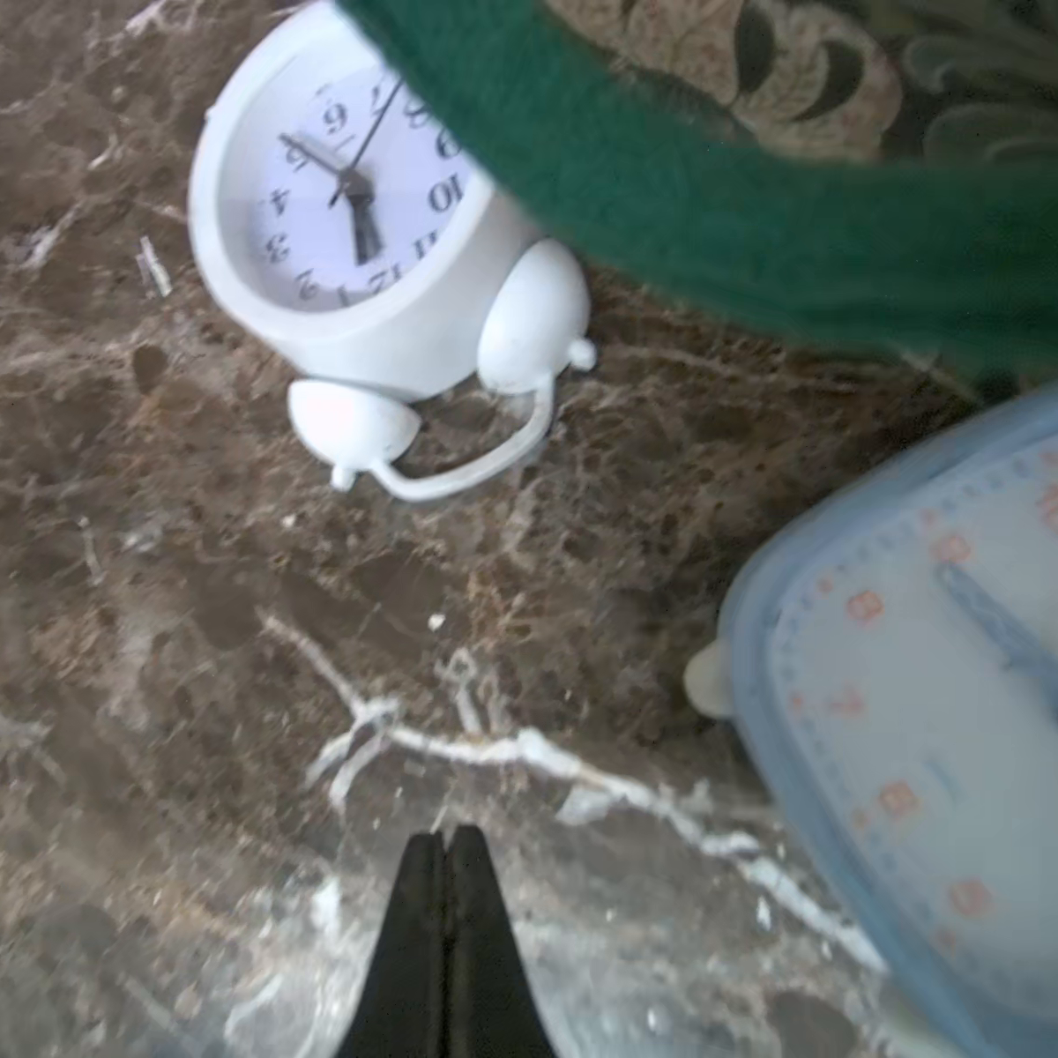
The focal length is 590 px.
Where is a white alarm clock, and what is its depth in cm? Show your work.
Position in the image: (368, 255)
Opposite edges: (208, 111), (529, 451)
Size in pixels = sqrt((529 - 208)^2 + (451 - 111)^2) = 468 px
Physical size: about 12.0 cm
Depth = focal length * physical size / size in pixels = 590 * 12.0 / 468 = 15.1 cm
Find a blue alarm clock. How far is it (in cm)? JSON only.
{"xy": [1009, 641], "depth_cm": 9.7}
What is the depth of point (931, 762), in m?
0.097
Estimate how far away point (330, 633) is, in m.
0.170
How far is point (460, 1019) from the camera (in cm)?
6.0
